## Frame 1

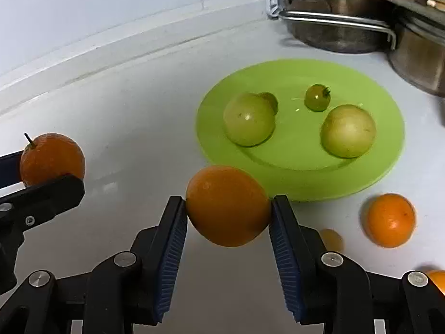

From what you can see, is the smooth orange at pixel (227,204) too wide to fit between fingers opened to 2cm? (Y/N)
Y
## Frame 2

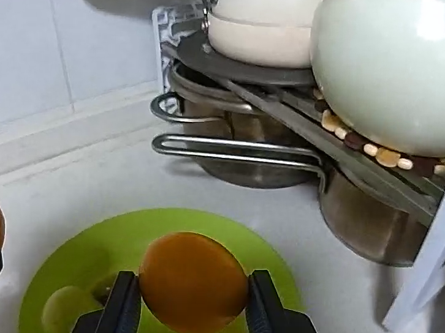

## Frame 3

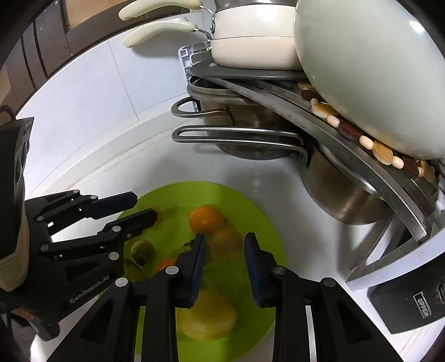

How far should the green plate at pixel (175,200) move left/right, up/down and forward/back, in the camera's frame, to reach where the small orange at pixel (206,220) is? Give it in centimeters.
4.5cm right / 1.8cm down / 4.4cm back
